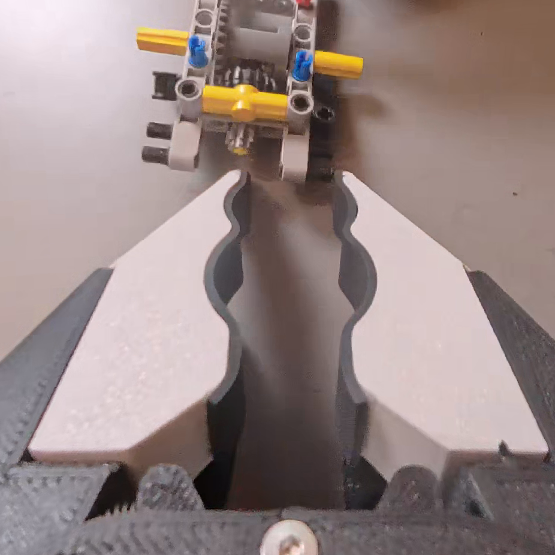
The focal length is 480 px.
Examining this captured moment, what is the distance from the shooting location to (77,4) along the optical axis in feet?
0.55

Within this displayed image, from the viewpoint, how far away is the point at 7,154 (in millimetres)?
159

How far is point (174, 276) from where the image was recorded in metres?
0.09

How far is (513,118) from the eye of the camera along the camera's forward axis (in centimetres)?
16.0

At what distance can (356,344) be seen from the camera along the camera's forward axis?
0.08 m

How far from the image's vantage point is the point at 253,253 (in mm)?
153

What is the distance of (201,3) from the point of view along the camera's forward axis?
14.5 centimetres

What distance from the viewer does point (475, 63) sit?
163mm

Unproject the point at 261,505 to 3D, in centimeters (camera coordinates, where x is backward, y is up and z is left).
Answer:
(-14.1, -6.0, 0.4)

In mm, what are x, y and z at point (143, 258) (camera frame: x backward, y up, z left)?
(-99, 5, 27)

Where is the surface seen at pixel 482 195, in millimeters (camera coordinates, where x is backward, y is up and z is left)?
(-155, 29, -68)

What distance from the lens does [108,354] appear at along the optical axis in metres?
0.08
